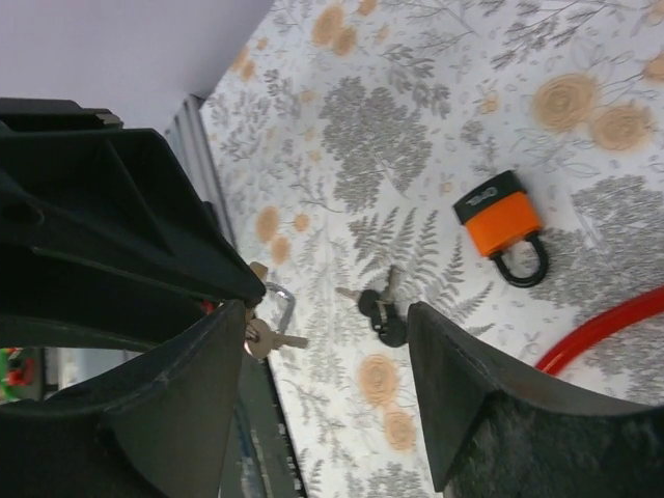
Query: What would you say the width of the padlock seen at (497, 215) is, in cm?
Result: roughly 4.1 cm
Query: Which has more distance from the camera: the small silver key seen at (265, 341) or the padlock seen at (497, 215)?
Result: the padlock
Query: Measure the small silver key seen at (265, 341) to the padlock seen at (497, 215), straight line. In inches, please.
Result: roughly 7.1 in
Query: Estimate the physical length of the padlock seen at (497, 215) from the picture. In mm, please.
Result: roughly 71 mm
